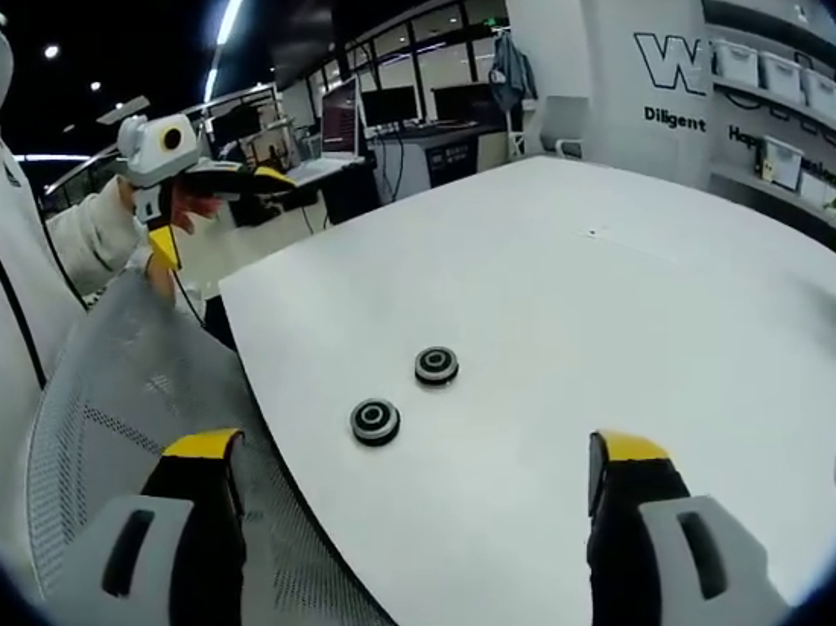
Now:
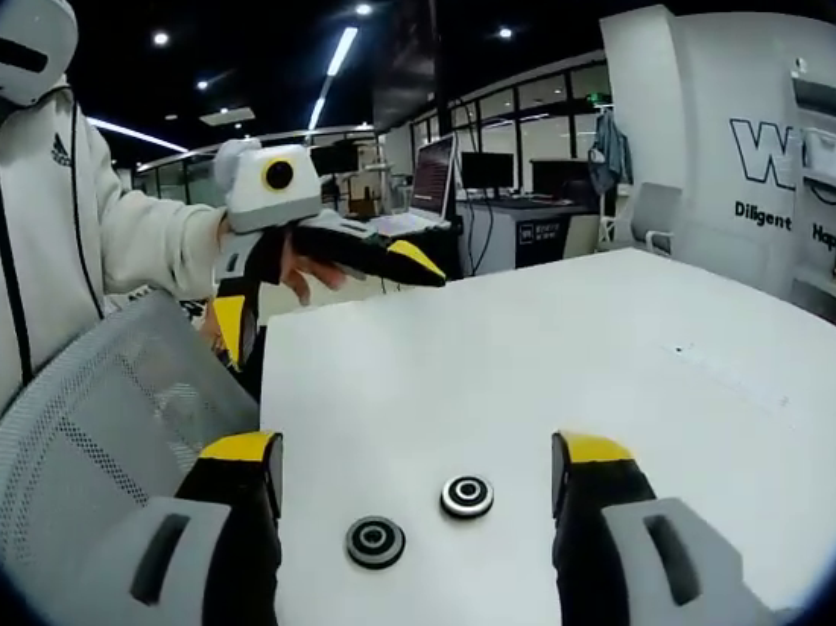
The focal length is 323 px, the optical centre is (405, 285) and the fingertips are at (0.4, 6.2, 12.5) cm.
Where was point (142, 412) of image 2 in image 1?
[146, 385]
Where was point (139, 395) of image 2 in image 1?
[138, 371]
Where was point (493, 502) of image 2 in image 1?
[458, 366]
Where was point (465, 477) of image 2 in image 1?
[431, 350]
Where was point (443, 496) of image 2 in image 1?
[416, 368]
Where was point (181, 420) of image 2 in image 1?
[179, 382]
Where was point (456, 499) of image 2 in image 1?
[427, 367]
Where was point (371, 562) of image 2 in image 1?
[375, 438]
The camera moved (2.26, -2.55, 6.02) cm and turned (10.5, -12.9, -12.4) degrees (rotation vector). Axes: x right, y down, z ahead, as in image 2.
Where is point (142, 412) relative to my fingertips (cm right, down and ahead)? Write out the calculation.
In image 1: (146, 385)
Lens distortion: too large to triangulate
Depth ≈ 19.2 cm
Right of the camera ≈ -22.7 cm
Down from the camera ≈ 10.9 cm
Offset = (right, down, depth) - fingertips = (-22.7, 10.9, 19.2) - (0.4, 6.2, 12.5) = (-23.1, 4.7, 6.7) cm
Between the fingers? no
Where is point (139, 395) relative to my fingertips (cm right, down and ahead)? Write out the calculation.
In image 1: (138, 371)
Lens distortion: too large to triangulate
Depth ≈ 19.8 cm
Right of the camera ≈ -23.3 cm
Down from the camera ≈ 9.6 cm
Offset = (right, down, depth) - fingertips = (-23.3, 9.6, 19.8) - (0.4, 6.2, 12.5) = (-23.7, 3.4, 7.3) cm
Between the fingers? no
